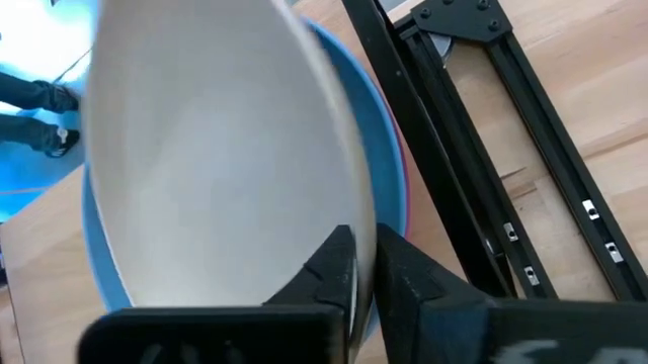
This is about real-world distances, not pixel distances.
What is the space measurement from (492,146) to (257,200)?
8.67 inches

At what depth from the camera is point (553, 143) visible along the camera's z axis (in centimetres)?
25.5

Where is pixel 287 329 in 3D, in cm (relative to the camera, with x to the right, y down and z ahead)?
(-0.5, 1.5, 3.5)

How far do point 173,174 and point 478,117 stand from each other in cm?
24.5

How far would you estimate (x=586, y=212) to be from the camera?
0.239 metres

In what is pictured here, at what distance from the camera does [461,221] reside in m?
0.124

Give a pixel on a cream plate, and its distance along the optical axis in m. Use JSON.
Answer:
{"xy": [213, 151], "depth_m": 0.160}

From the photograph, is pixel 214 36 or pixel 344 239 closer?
pixel 344 239

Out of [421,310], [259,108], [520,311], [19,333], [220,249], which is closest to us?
[520,311]

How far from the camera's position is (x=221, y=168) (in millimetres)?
159

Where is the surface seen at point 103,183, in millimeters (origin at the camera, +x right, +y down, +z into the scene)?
(-134, 0, 192)

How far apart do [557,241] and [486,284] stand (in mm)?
183

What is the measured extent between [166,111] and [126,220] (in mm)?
73

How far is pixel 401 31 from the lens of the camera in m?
0.299

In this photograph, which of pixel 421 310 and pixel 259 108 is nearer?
pixel 421 310

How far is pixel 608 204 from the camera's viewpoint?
9.53 inches

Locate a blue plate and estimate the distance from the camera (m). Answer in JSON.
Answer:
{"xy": [383, 121], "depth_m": 0.139}

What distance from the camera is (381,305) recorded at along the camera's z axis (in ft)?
0.289

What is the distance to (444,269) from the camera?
2.86 inches
